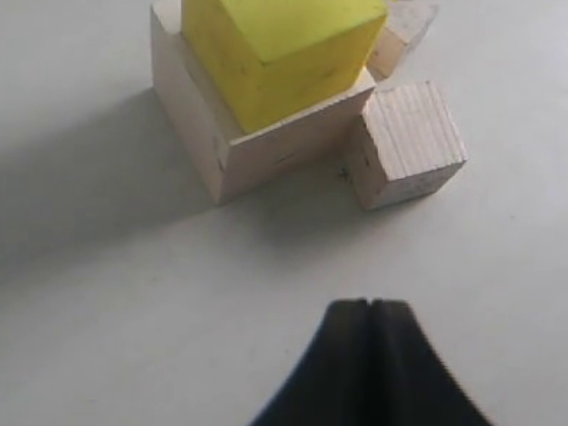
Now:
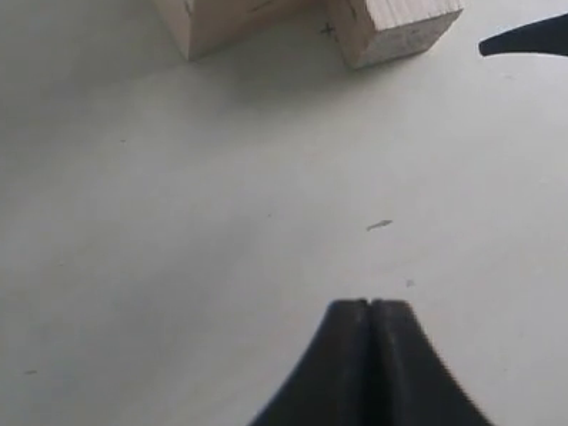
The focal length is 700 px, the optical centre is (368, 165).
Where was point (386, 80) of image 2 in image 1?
[397, 220]
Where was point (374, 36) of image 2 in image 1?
[386, 185]
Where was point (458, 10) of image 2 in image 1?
[462, 161]
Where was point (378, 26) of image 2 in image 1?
[390, 177]
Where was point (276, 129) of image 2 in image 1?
[295, 267]
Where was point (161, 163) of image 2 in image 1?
[190, 301]
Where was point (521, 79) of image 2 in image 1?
[523, 218]
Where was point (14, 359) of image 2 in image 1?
out of view
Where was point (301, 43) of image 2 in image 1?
[320, 187]
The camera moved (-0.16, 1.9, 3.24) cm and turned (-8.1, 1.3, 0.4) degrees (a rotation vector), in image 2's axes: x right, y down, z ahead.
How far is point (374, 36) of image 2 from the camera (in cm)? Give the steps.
Same point in image 1: (386, 185)
Lens distortion: small
Without the rotation = (386, 185) rotated by (8.1, -1.3, -0.4) degrees = (370, 86)
Disparity in y = 86 - 36 = 50 px
Pixels from centre = 86 - 165 = -79 px
Depth = (focal length * move down - pixels from centre * move ahead) / disparity = (700 * 1.9 - (-79) * 3.24) / 50 = (1330 - (-255.96)) / 50 = 1585.96 / 50 = 31.7 cm
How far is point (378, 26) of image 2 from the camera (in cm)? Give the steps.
Same point in image 1: (390, 177)
Lens distortion: small
Without the rotation = (390, 177) rotated by (8.1, -1.3, -0.4) degrees = (374, 78)
Disparity in y = 78 - 26 = 52 px
Pixels from centre = 78 - 165 = -87 px
Depth = (focal length * move down - pixels from centre * move ahead) / disparity = (700 * 1.9 - (-87) * 3.24) / 52 = (1330 - (-281.88)) / 52 = 1611.88 / 52 = 31.0 cm
